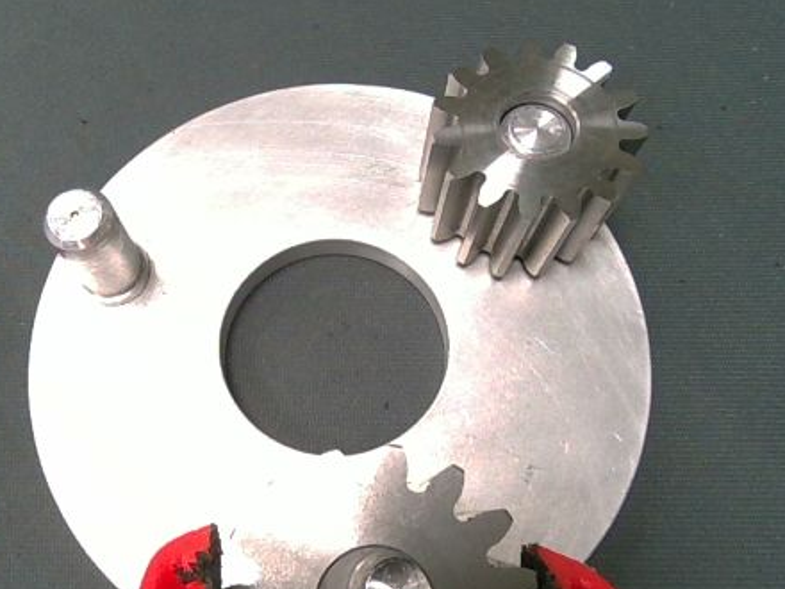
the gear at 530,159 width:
4 cm
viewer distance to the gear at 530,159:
13 cm
